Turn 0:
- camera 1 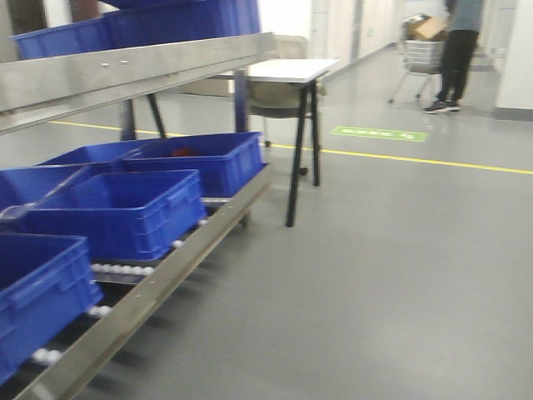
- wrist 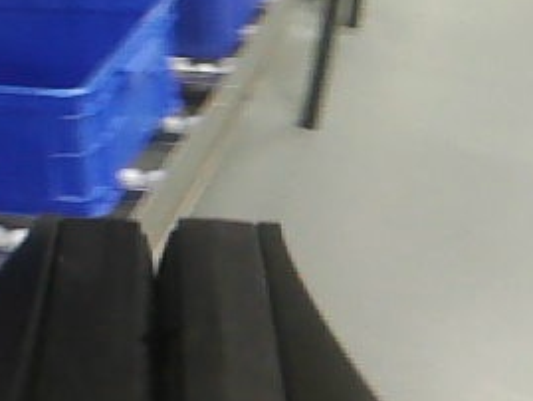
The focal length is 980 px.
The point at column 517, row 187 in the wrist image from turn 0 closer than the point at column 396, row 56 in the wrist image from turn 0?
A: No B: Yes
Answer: B: Yes
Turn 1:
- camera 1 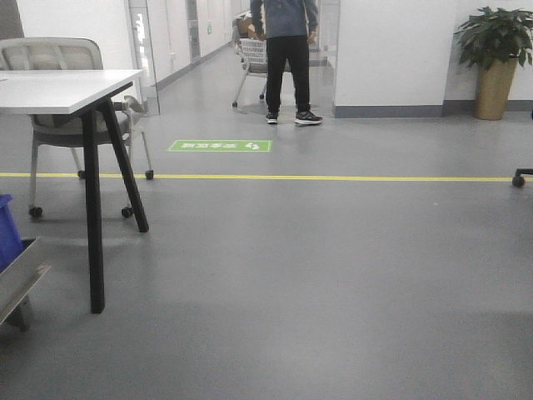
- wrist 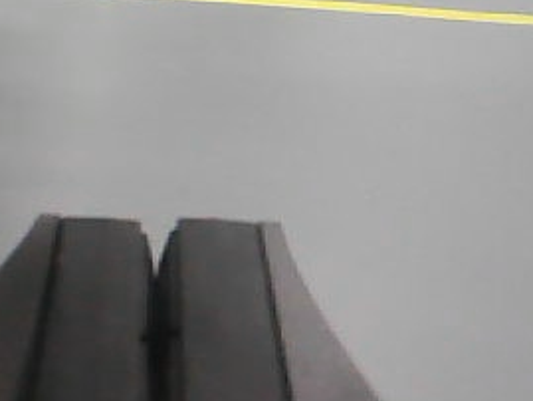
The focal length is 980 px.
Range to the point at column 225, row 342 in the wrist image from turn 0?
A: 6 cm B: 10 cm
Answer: B: 10 cm
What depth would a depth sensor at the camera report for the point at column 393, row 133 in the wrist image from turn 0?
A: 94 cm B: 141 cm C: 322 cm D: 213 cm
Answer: D: 213 cm
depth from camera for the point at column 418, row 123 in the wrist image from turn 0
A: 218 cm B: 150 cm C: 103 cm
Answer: A: 218 cm
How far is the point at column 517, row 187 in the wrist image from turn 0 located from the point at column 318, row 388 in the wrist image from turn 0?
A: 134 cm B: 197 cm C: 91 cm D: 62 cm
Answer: B: 197 cm
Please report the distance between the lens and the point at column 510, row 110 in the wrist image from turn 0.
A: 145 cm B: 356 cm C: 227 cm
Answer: C: 227 cm
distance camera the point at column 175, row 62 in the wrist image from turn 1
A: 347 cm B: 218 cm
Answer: B: 218 cm
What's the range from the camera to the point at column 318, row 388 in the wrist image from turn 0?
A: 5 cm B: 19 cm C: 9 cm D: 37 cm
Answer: C: 9 cm
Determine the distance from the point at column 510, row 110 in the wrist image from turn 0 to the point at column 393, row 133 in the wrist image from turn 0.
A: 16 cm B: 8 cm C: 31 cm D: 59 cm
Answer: C: 31 cm
